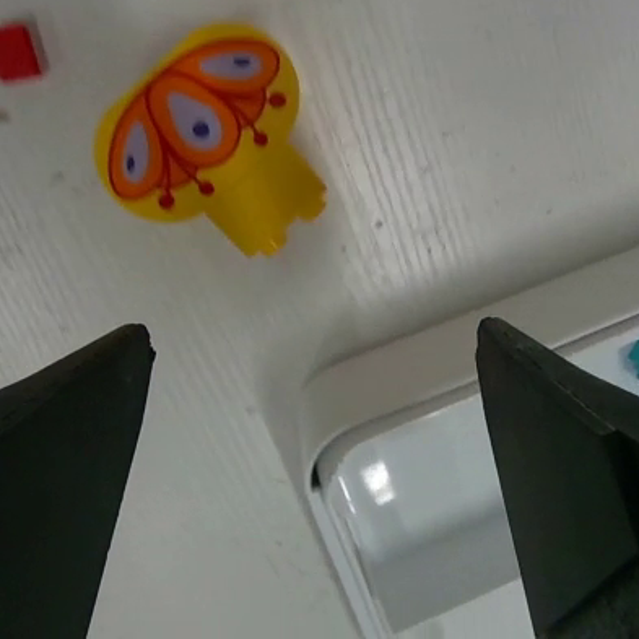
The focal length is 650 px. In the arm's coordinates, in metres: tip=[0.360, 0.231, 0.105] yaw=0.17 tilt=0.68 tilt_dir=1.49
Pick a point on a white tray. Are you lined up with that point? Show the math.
White tray: pixel (399, 477)
Going straight down, the gripper lands at: (277, 263)
Error right in the image: about 0.042 m
Error up in the image: about -0.085 m
Image right, in the arm's axes = (cos(yaw), sin(yaw)) = (cos(0.17), sin(0.17)) = (0.986, 0.169)
Image up, in the arm's axes = (-sin(yaw), cos(yaw)) = (-0.169, 0.986)
Move = error right * image right + error up * image up = 0.042 * (0.986, 0.169) + (-0.085) * (-0.169, 0.986) = (0.056, -0.077) m
Goal = tip + move = (0.360, 0.231) + (0.056, -0.077) = (0.416, 0.154) m
Length of the move = sqrt(0.056^2 + (-0.077)^2) = 0.095 m
Lined up (within 0.02 m)? 0.095 >= 0.02, so no
